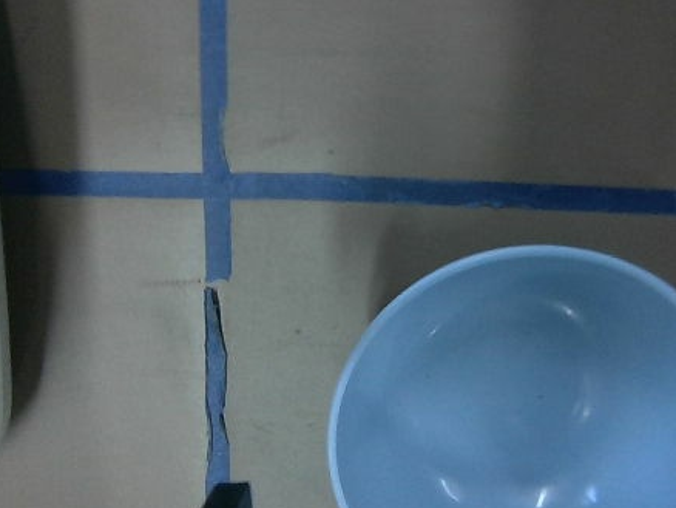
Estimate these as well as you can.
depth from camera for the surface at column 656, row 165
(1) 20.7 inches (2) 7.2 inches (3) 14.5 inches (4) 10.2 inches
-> (4) 10.2 inches
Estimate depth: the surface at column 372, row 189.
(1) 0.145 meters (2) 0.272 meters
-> (2) 0.272 meters
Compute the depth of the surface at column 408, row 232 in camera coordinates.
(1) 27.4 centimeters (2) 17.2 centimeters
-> (1) 27.4 centimeters
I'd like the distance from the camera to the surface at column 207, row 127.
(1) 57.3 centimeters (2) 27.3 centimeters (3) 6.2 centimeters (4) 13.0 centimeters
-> (2) 27.3 centimeters
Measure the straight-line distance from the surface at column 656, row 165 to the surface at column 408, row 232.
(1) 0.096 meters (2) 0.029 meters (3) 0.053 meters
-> (1) 0.096 meters
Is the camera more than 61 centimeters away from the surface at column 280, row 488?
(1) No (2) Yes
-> (1) No
